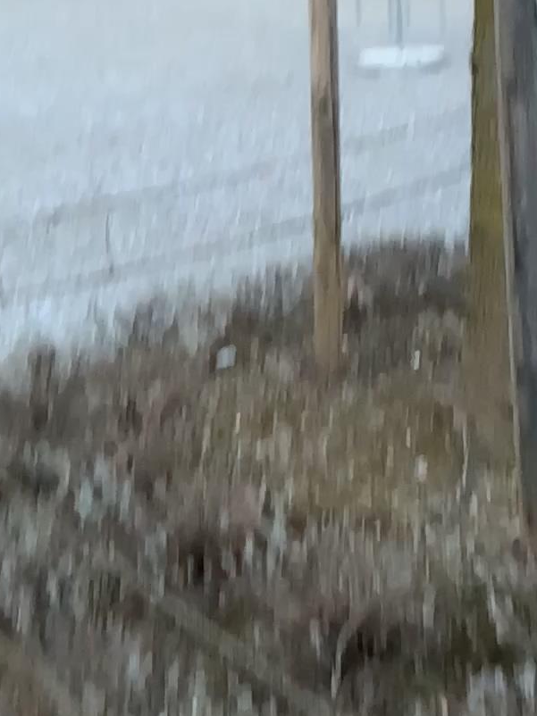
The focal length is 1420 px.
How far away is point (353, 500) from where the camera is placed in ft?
9.70

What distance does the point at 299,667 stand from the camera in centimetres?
254

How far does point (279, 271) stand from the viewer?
413 cm

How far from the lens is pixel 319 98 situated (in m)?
3.63

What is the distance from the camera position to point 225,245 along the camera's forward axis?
4370 mm

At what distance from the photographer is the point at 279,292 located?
399 cm

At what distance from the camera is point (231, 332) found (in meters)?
3.77

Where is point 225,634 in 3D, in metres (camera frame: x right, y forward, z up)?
(-0.08, 2.63, -0.49)

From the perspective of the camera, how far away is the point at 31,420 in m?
3.16

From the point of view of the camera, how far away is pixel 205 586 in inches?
109
